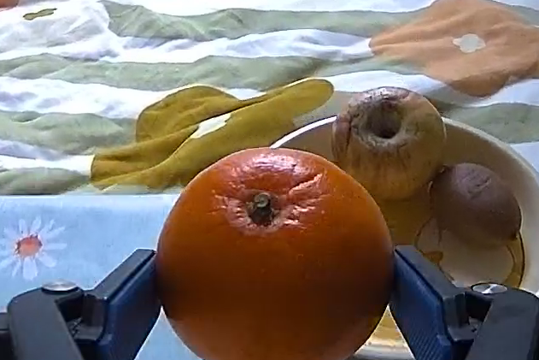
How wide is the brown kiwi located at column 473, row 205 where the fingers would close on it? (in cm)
Probably around 5.3 cm.
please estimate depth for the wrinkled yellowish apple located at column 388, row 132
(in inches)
Approximately 15.1 in.
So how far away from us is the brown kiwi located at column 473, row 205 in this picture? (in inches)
It's roughly 14.1 in from the lens.
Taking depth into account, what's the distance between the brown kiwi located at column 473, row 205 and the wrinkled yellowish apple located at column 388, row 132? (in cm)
Looks like 6.9 cm.
